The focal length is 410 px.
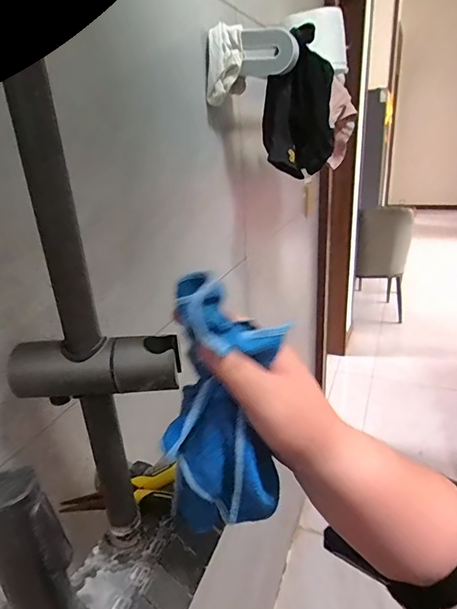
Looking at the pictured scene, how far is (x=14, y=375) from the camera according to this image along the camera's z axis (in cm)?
27.4

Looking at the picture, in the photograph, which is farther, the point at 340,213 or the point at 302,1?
the point at 340,213

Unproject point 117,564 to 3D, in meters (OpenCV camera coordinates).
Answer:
(-0.090, 0.210, 0.331)

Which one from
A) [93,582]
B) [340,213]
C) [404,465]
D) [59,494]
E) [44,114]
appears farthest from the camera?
[340,213]

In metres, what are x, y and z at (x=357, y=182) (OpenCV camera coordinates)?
(0.717, -0.679, 2.280)

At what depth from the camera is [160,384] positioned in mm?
277

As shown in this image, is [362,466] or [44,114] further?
[362,466]

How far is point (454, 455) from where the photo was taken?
1798mm

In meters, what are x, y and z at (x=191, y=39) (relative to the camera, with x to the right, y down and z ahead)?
(-0.047, -0.334, 0.517)

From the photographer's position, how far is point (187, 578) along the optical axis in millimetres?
335

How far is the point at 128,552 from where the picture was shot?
1.113ft

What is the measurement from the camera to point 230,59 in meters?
0.53

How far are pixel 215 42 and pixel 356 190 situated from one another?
1974 mm

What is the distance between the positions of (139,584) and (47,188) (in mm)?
296

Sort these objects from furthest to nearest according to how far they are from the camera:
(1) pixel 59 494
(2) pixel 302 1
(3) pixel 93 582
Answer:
(2) pixel 302 1 → (1) pixel 59 494 → (3) pixel 93 582

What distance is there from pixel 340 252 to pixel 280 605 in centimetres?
175.5

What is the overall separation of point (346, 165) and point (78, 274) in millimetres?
2149

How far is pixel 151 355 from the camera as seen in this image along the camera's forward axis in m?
0.27

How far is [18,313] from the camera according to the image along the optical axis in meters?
0.31

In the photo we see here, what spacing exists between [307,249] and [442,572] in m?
1.19

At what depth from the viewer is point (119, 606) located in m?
0.30

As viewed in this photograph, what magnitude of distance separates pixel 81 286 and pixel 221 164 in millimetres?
435

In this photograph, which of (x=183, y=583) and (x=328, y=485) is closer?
(x=328, y=485)
